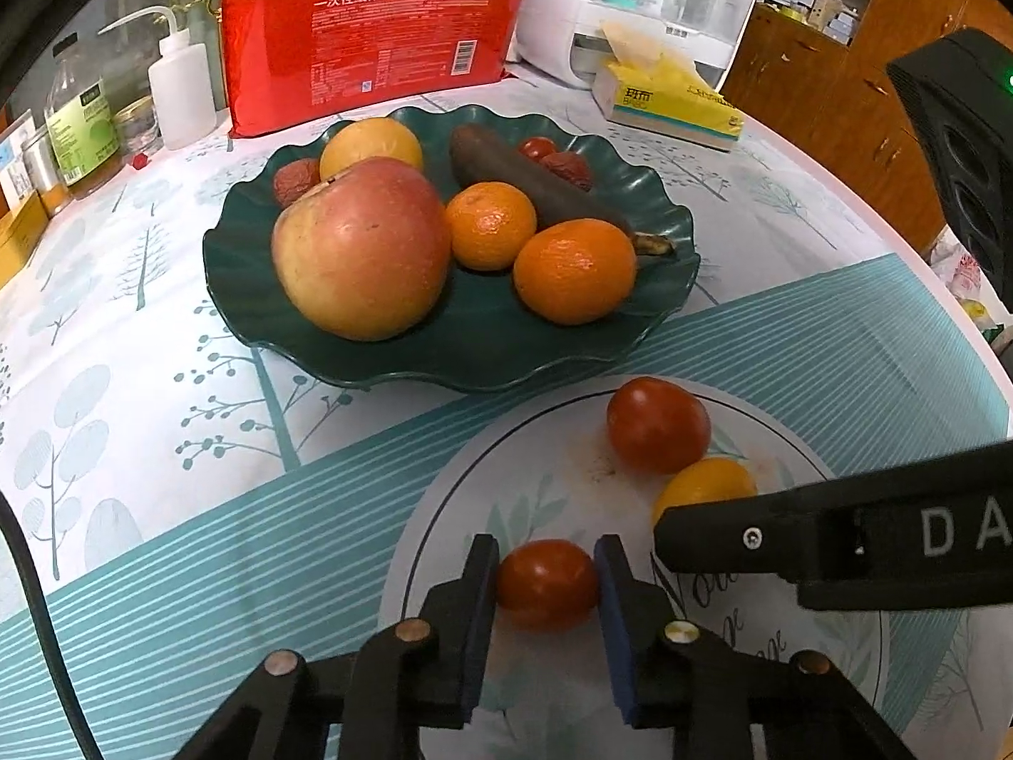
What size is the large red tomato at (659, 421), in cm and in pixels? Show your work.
Physical size ≈ 3.1 cm
Edge pixels: (659, 378), (659, 473)
Apparent size = 473 - 378 = 95 px
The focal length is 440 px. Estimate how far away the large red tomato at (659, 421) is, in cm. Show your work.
Distance from the camera = focal length · physical size / apparent size = 440 · 3.1 / 95 = 14.4 cm
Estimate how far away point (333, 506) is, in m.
0.127
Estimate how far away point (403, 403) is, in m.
0.150
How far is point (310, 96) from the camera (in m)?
0.241
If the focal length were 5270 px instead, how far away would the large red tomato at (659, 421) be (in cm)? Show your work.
Distance from the camera = focal length · physical size / apparent size = 5270 · 3.1 / 95 = 172.0 cm
